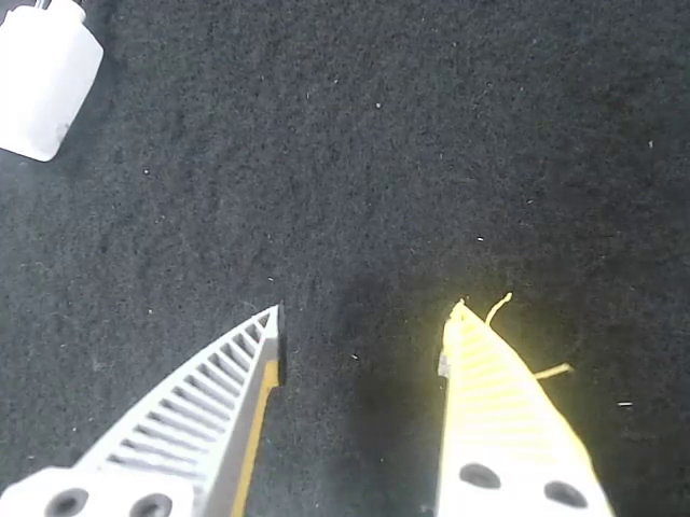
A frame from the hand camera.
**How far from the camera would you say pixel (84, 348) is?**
16.1cm

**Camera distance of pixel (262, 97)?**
17.3cm

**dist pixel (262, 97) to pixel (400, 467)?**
12.8cm

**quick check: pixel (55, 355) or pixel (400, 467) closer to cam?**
Pixel (400, 467)

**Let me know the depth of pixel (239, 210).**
16.4cm

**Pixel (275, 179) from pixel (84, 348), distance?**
8.3cm

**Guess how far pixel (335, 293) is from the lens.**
15.2cm

